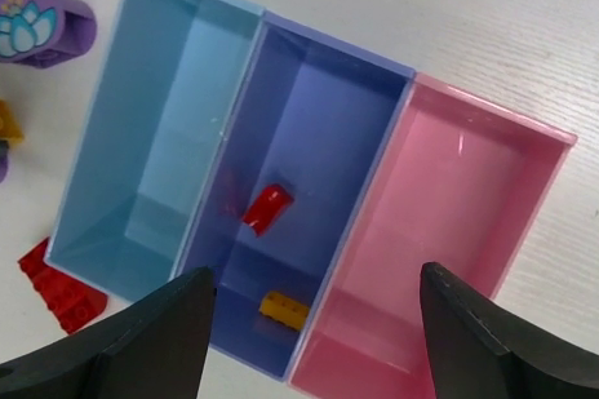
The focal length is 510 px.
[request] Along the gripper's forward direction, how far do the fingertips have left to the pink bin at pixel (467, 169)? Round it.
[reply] 12 cm
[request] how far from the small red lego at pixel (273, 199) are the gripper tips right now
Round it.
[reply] 16 cm
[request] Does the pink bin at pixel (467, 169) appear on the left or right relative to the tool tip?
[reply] right
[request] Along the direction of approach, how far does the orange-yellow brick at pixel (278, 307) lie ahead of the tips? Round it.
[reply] 7 cm
